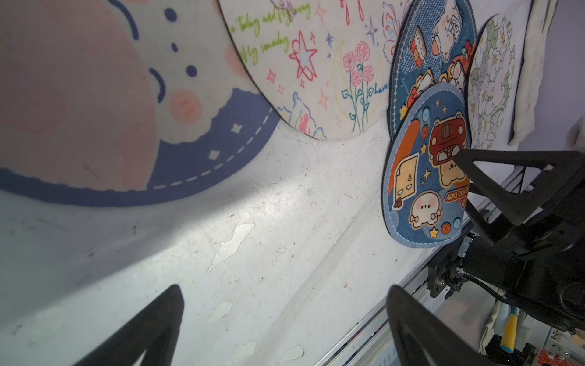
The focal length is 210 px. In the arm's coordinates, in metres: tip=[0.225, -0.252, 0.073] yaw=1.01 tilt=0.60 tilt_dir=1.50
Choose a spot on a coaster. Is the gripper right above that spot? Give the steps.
Coaster: at (425, 184)
Where the gripper would land: (248, 244)
Offset right in the image ≈ 0.223 m
Offset up in the image ≈ 0.014 m
Image right, in the arm's axes = (cos(yaw), sin(yaw)) = (cos(1.01), sin(1.01)) = (0.532, 0.847)
Image up, in the arm's axes = (-sin(yaw), cos(yaw)) = (-0.847, 0.532)
Move = offset right × image right + offset up × image up = 0.223 × (0.532, 0.847) + 0.014 × (-0.847, 0.532) = (0.107, 0.196) m
Goal = tip + move = (0.225, -0.252) + (0.107, 0.196) = (0.332, -0.056) m
Distance to move = √(0.107² + 0.196²) = 0.223 m
Lined up (within 0.02 m)? 0.223 ≥ 0.02, so no
